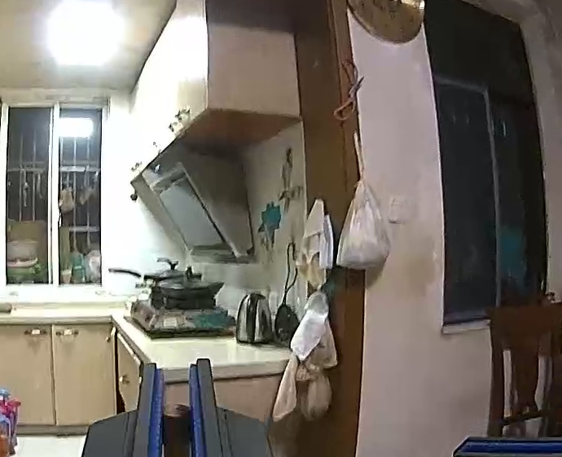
From the camera, how far is the surface at (427, 61)? Tell me briefly.
=> I'd say 1.76 m.
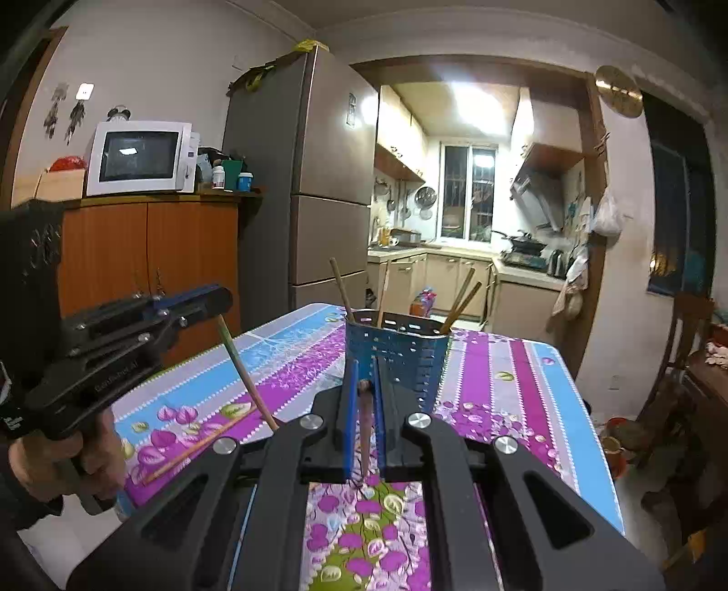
From the camera, how far is the surface at (502, 157)? Tell me briefly.
=> I'd say 2.97 m.
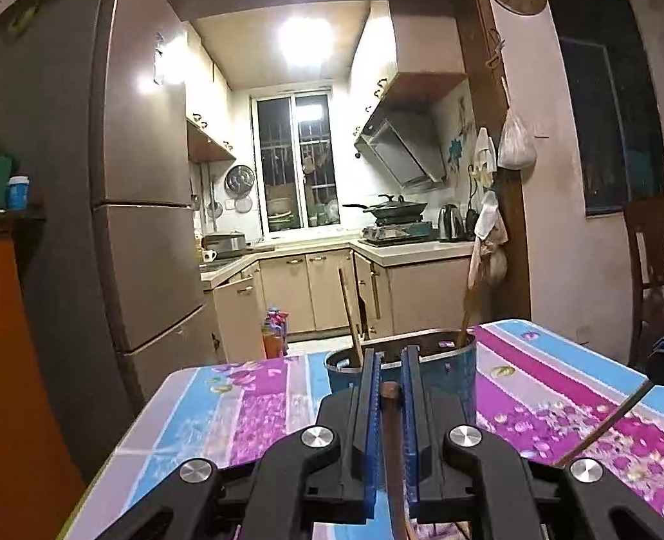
From the camera, how far is the surface at (482, 167)? Tell me briefly.
=> I'd say 1.63 m.
